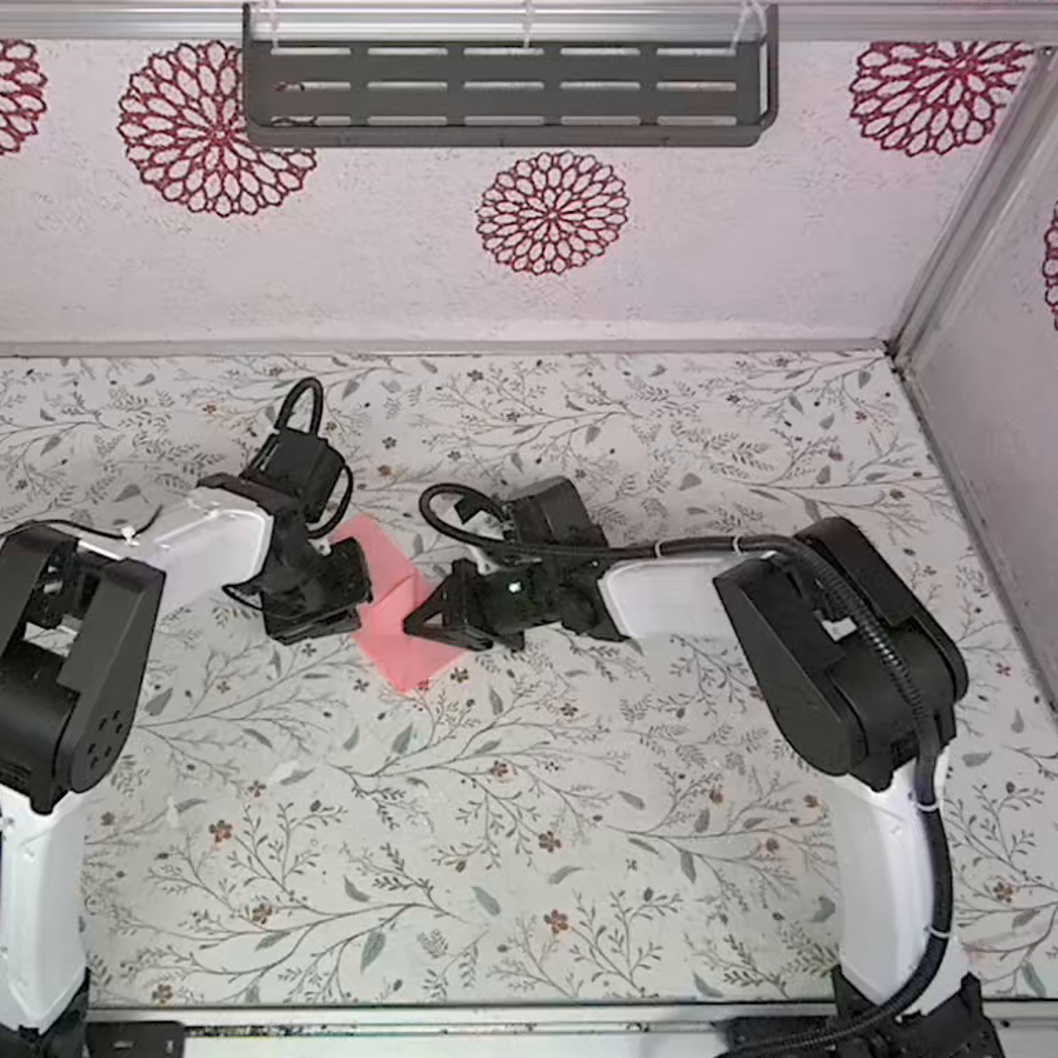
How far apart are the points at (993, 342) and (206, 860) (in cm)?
101.1
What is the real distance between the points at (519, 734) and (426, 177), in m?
0.587
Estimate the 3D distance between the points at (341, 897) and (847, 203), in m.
0.895
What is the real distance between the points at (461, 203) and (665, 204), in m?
0.227
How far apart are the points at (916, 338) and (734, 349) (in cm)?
21.9
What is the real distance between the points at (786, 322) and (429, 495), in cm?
61.2
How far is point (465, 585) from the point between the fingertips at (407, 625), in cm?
10.9
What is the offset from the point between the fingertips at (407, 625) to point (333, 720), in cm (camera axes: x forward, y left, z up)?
-6.0, 7.0, -7.7
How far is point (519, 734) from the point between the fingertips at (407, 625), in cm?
14.9
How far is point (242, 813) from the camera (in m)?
0.885
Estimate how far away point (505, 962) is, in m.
0.809
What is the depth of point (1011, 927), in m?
0.826
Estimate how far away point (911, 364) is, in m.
1.273
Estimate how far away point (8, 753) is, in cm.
55.3
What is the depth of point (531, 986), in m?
0.797
